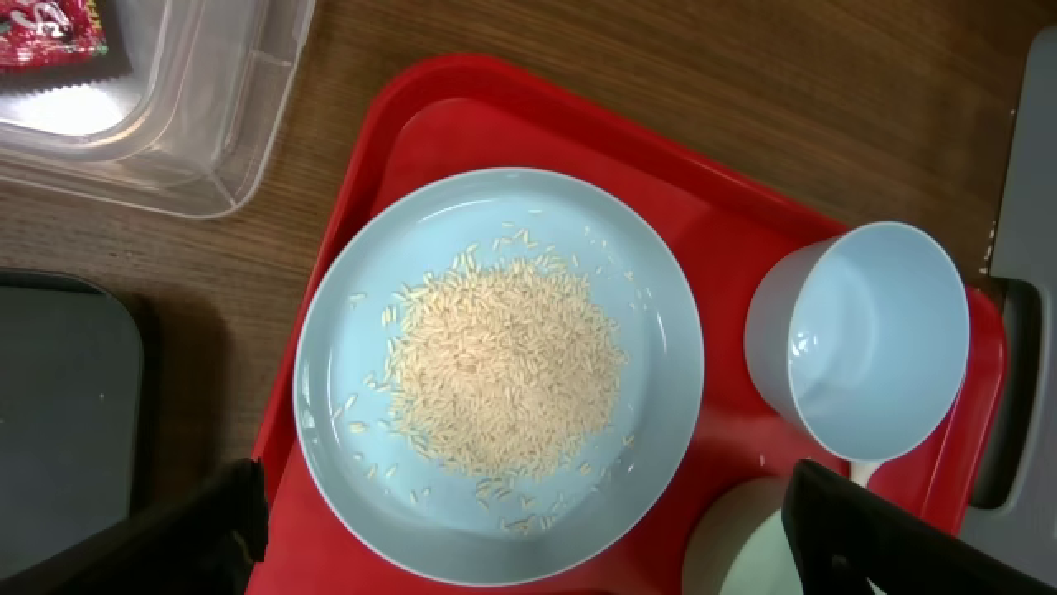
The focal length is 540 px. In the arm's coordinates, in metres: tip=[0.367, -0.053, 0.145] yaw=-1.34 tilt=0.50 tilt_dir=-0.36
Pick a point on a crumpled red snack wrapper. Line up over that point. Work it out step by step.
Crumpled red snack wrapper: pixel (48, 30)
Where the gripper would land: (429, 360)
Offset right in the picture ≈ -0.131 m
Offset up in the picture ≈ 0.120 m
Picture right, in the arm's axes = (cos(yaw), sin(yaw)) = (cos(-1.34), sin(-1.34)) = (0.229, -0.973)
Picture up, in the arm's axes = (-sin(yaw), cos(yaw)) = (0.973, 0.229)
Move = offset right · picture right + offset up · picture up = -0.131 · (0.229, -0.973) + 0.120 · (0.973, 0.229) = (0.087, 0.155) m
New position = tip + move = (0.367, -0.053) + (0.087, 0.155) = (0.454, 0.102) m
Length of the move = √(0.087² + 0.155²) = 0.178 m
Already lined up (within 0.02 m)? 0.178 ≥ 0.02, so no
